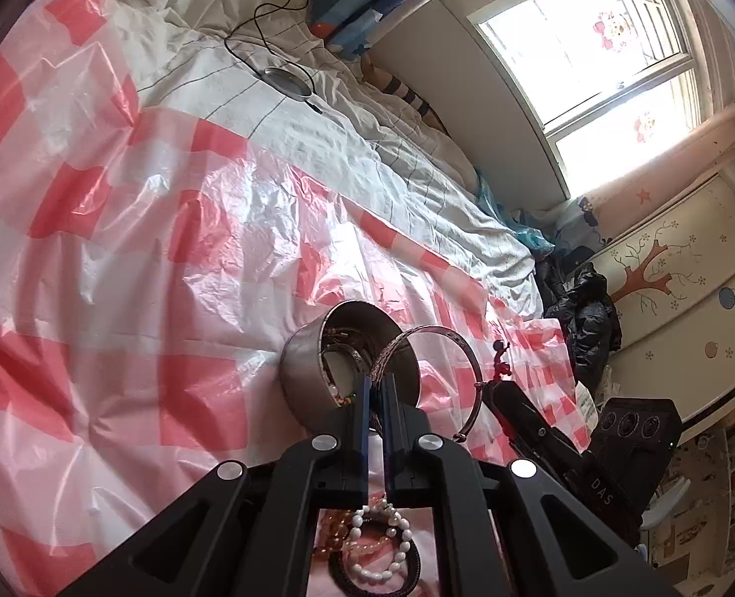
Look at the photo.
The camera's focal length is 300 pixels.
1. Between the point at column 489, row 419 and the point at column 613, row 431, which is nearer the lens?
point at column 613, row 431
2. Depth to the point at column 194, row 482, please. Answer in centimetres. Round it. Just the number.
11
3. Tell me the distance from the viewpoint to the point at column 425, row 446. Answer in centimetres. Round it. Just the number.
7
4. In this picture, how far from the camera is the point at column 560, row 190 (centimetres)? Round it. Just the number.
120
5. From the camera's point of view, which is nearer: the point at column 594, row 201 or the point at column 603, row 361?
point at column 603, row 361
6. how far between the point at column 560, row 190 and the point at column 425, row 446
Answer in centimetres. Round it. Just the number.
157
